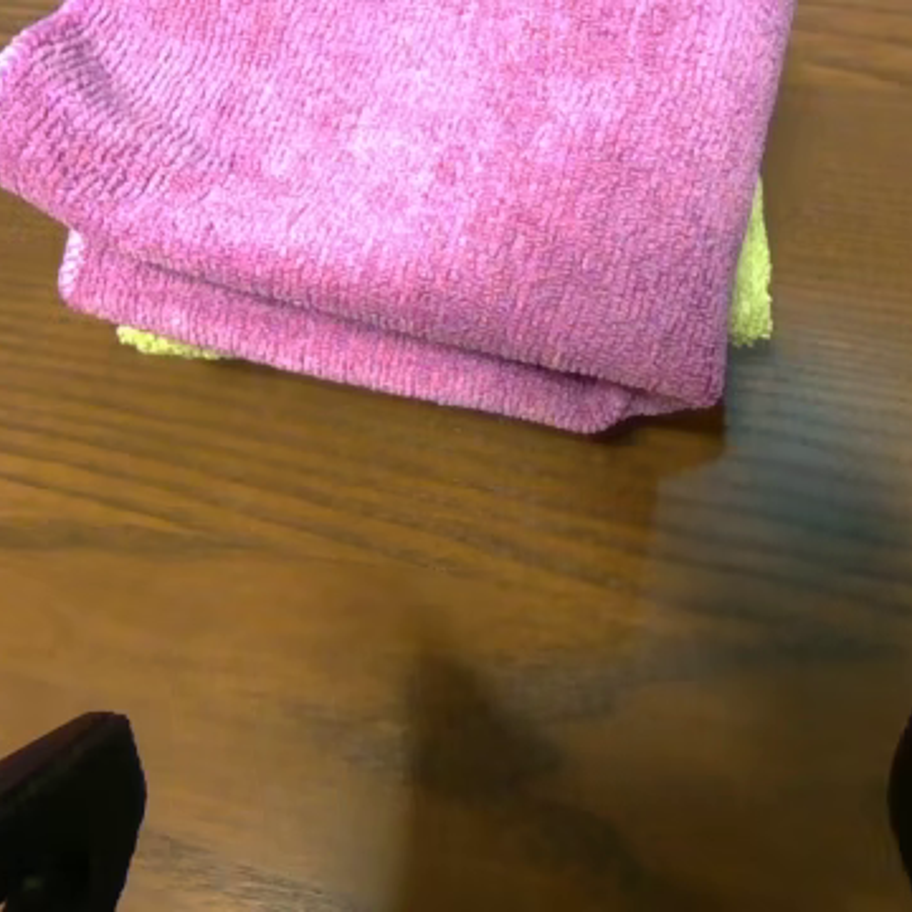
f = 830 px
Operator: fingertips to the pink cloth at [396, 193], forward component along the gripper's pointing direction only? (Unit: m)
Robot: 0.085 m.
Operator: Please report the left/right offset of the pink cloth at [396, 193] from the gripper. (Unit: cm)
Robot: 1.8 cm left.
